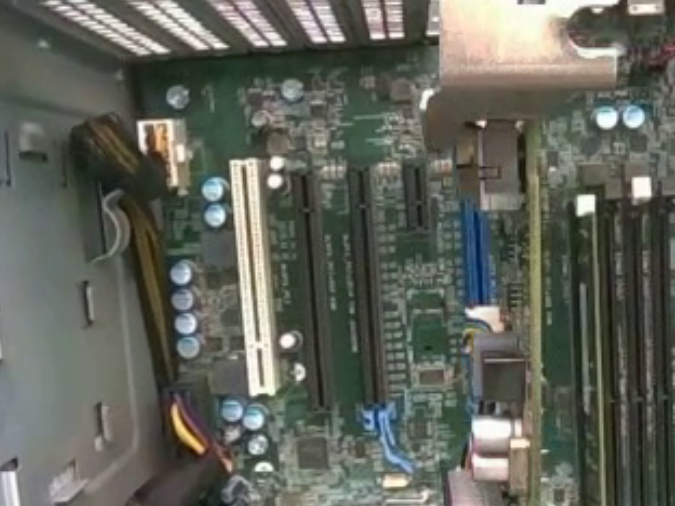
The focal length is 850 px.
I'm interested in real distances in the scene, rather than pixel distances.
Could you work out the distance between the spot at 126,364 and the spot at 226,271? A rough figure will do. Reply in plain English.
It's about 0.05 m.
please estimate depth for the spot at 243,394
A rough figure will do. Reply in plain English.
That's 0.32 m.
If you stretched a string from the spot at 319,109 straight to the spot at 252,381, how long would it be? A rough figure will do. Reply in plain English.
I get 0.10 m.
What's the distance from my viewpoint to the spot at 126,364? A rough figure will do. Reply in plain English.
The spot at 126,364 sits about 0.30 m away.
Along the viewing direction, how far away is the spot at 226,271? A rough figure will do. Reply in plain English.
About 0.32 m from the camera.
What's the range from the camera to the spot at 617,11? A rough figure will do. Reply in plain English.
Roughly 0.30 m.
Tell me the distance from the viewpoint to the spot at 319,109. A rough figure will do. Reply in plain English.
Somewhere near 0.32 m.
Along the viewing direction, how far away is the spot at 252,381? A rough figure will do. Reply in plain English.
The depth is 0.31 m.
